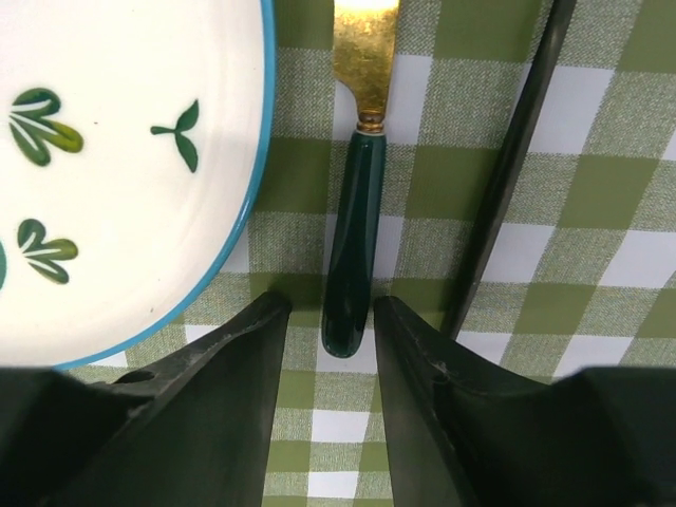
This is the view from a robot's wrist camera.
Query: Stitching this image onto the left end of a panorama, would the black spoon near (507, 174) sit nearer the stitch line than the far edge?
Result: yes
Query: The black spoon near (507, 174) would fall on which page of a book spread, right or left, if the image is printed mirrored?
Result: left
